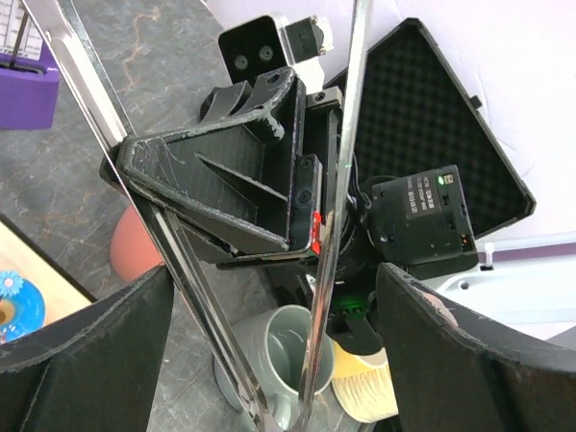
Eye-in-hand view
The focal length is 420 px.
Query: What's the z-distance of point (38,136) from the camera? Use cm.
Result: Roughly 42.5cm.
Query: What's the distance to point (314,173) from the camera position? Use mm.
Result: The depth is 197mm.
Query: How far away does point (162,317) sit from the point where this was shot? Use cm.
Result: It's 13.1cm away.
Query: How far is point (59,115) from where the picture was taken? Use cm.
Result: Approximately 45.1cm.
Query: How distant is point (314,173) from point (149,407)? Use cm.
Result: My estimate is 12.1cm.
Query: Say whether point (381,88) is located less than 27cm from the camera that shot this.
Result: No
